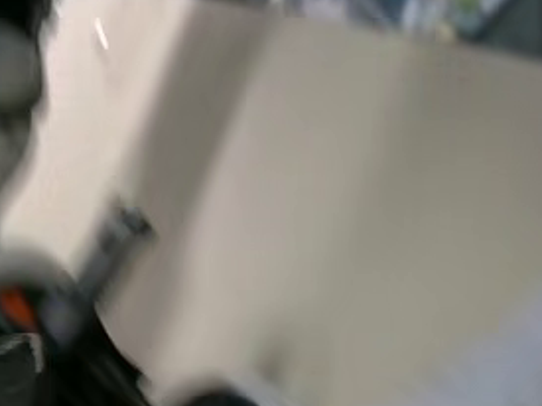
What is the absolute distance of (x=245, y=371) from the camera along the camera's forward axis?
9.20 inches

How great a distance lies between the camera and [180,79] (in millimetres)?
350

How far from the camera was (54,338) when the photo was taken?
0.191 meters

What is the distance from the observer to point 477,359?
17.3cm

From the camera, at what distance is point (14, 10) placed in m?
0.253

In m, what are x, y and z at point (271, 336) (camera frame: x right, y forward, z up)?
(0.000, 0.233, -0.040)

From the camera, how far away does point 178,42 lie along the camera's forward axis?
364mm

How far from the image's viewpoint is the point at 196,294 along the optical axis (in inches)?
10.84

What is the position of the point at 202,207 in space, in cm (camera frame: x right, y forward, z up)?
(-2.6, 29.8, -0.3)

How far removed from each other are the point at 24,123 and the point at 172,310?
83 millimetres

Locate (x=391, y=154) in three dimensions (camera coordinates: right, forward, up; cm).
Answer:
(3.5, 22.8, 1.3)

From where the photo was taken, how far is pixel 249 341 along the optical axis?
239 millimetres

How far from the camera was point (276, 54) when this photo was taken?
0.976ft
